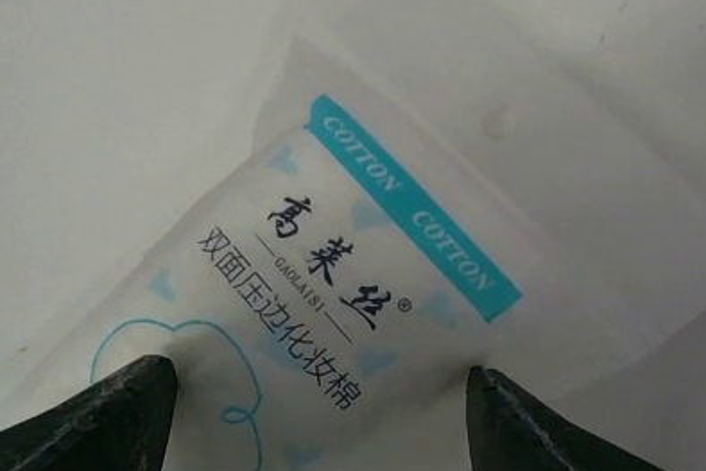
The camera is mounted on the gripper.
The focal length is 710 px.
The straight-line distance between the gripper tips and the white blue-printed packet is 1.5 inches.
